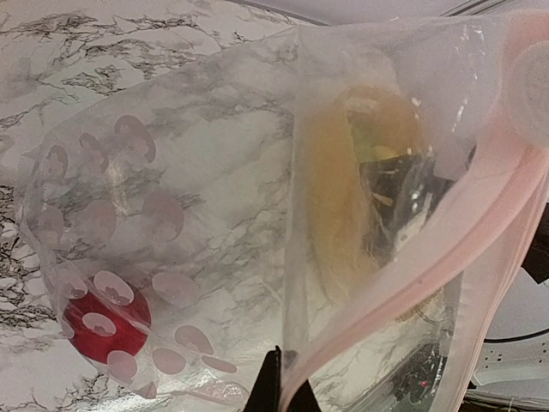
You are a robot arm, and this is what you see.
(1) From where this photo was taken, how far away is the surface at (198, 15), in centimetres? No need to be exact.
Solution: 34
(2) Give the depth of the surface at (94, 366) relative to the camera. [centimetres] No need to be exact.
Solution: 22
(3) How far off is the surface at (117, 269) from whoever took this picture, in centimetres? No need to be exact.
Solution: 27
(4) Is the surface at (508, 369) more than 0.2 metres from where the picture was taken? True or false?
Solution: True.
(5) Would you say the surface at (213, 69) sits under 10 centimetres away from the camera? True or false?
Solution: False.
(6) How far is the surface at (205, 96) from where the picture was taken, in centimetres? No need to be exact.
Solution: 34
